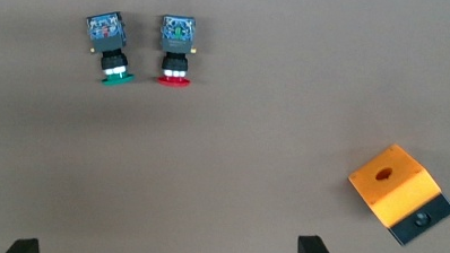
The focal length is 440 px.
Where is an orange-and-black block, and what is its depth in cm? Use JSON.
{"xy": [395, 185], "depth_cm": 47.7}
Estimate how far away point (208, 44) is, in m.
0.50
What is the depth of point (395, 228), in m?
0.48
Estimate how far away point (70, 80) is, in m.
0.51
